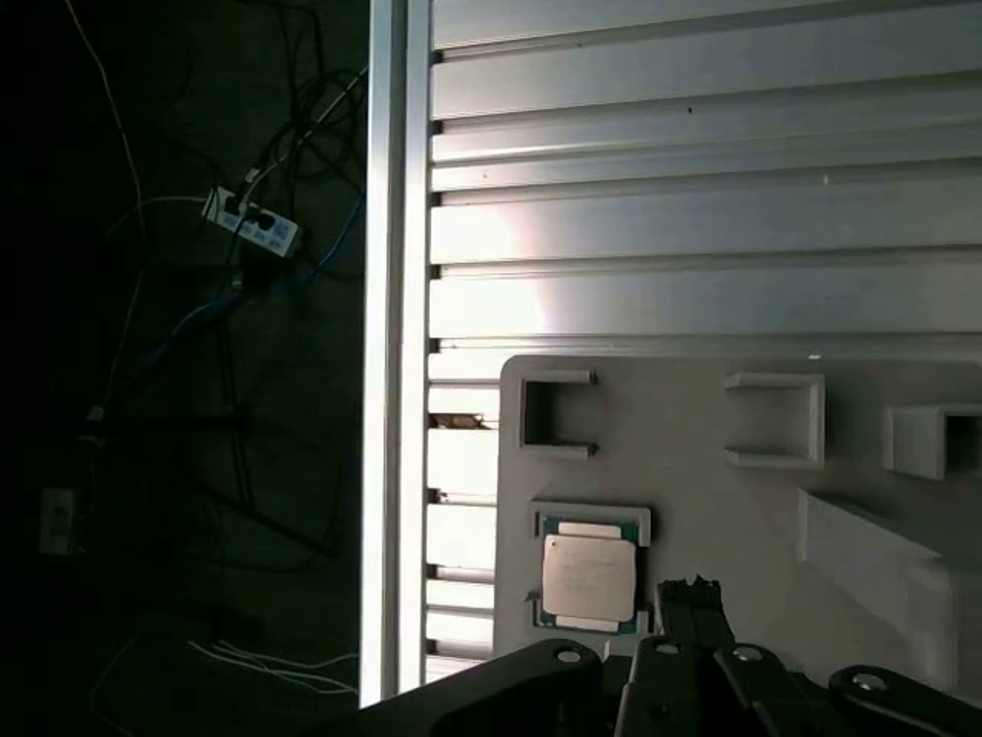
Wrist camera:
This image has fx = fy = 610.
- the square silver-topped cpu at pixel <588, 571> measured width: 4.3 centimeters
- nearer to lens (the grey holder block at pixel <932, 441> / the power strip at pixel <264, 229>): The grey holder block
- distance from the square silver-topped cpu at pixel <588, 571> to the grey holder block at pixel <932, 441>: 14.9 centimeters
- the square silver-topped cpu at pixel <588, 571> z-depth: 28.5 centimeters
